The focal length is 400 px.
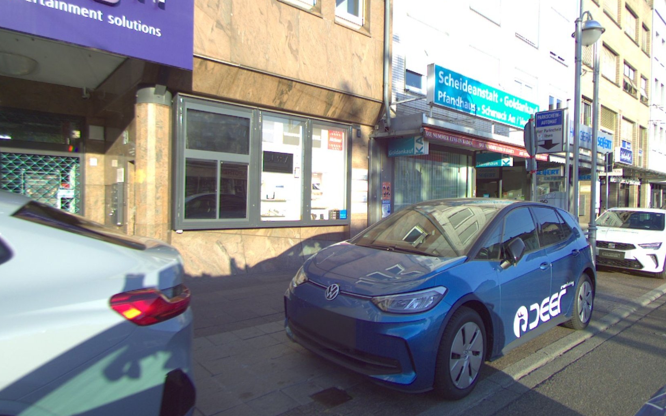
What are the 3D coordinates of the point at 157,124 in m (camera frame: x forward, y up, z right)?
(6.44, 1.29, -2.80)

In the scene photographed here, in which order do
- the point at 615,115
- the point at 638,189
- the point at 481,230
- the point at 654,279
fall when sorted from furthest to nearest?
the point at 638,189 → the point at 615,115 → the point at 654,279 → the point at 481,230

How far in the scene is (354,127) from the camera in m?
9.22

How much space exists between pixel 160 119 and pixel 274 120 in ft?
7.53

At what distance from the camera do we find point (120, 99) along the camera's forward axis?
7548mm

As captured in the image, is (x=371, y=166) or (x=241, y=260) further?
(x=371, y=166)

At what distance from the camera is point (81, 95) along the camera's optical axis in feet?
29.6

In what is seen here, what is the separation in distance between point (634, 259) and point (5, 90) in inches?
529

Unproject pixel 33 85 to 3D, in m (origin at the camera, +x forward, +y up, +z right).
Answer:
(8.53, 2.51, -6.34)

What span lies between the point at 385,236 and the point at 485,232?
1.03 metres

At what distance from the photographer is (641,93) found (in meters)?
24.7

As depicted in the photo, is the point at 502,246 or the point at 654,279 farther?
the point at 654,279

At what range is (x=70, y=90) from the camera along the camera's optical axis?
29.3 feet

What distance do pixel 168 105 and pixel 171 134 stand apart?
498 mm

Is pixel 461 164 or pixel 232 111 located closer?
pixel 232 111

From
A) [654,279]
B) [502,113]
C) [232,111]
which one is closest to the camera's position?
[232,111]

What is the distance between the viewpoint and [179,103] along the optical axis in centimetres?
669

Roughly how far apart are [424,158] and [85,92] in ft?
27.9

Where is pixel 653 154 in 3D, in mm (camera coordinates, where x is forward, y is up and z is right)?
(26773, 3422, 21380)

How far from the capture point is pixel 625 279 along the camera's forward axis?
809 centimetres

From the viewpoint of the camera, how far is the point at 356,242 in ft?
13.4

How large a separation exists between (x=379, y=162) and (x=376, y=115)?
1.07 metres

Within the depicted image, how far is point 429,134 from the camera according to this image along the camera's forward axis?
8881 millimetres
